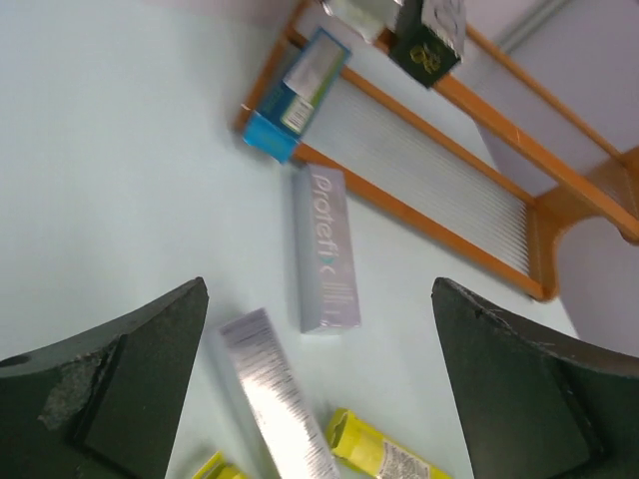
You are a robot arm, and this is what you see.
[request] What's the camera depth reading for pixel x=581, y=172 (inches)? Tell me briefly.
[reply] 18.8 inches, roughly.
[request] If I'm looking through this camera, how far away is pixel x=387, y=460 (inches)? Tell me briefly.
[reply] About 12.6 inches from the camera.
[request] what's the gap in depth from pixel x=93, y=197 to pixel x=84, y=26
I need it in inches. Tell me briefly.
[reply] My estimate is 2.4 inches.
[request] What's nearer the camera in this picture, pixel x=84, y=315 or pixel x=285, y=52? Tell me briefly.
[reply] That would be pixel x=84, y=315.
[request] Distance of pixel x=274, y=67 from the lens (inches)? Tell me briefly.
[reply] Around 16.7 inches.
